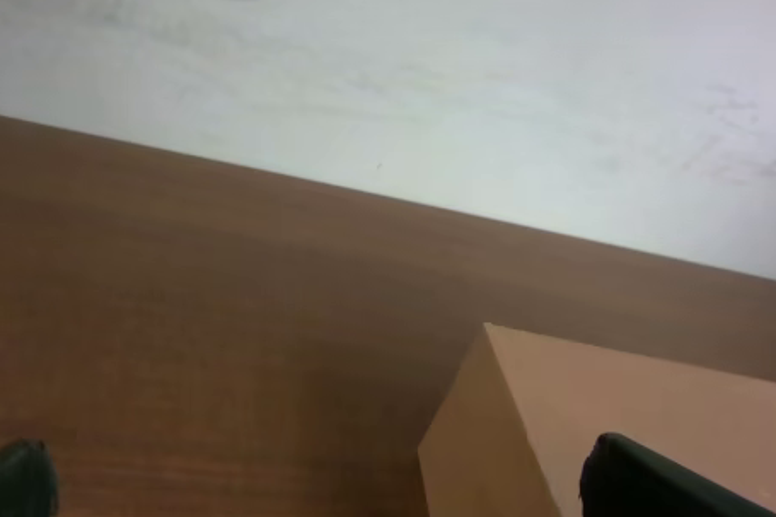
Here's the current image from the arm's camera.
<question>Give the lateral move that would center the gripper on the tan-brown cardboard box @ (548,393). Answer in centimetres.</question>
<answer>Approximately 9.9 cm right.</answer>
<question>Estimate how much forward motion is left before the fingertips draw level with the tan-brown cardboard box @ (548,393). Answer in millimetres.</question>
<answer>The tan-brown cardboard box @ (548,393): 123 mm.</answer>
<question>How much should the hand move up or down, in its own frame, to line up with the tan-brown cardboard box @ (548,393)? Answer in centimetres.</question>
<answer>It's 8.4 cm down in the gripper's frame.</answer>
